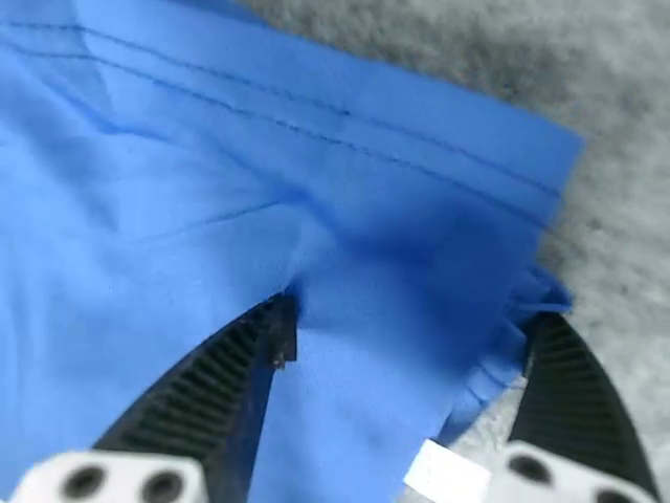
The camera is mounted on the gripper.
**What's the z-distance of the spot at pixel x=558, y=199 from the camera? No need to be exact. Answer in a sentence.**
The z-distance from the camera to the spot at pixel x=558, y=199 is 99 millimetres.

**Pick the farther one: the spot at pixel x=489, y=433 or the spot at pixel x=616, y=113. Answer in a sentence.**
Looking at the spot at pixel x=489, y=433 and the spot at pixel x=616, y=113, the one further back is the spot at pixel x=489, y=433.

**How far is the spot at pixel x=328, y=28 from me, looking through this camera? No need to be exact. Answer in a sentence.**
Along the camera's viewing axis, the spot at pixel x=328, y=28 is 105 millimetres out.

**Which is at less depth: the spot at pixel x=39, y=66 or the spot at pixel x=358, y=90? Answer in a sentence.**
Looking at the spot at pixel x=39, y=66 and the spot at pixel x=358, y=90, what sits nearer the lens is the spot at pixel x=358, y=90.

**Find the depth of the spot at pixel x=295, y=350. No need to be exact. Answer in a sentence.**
Along the camera's viewing axis, the spot at pixel x=295, y=350 is 124 millimetres out.

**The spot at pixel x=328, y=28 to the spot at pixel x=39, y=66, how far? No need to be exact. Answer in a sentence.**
The spot at pixel x=328, y=28 and the spot at pixel x=39, y=66 sit about 87 millimetres from each other.

